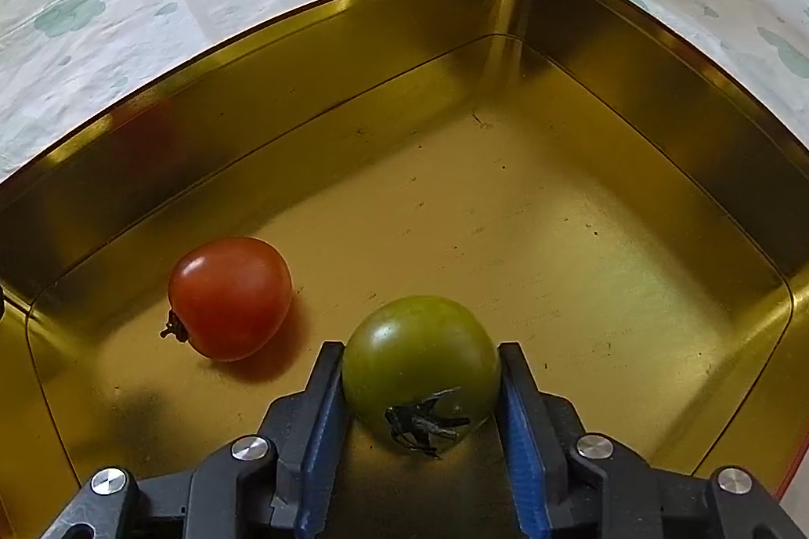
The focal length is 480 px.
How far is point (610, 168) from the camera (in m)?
0.17
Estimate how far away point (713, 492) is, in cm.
6.1
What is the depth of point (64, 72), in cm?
18.9
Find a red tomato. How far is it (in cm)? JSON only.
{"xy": [229, 293], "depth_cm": 11.0}
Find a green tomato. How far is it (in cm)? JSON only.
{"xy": [420, 367], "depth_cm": 9.7}
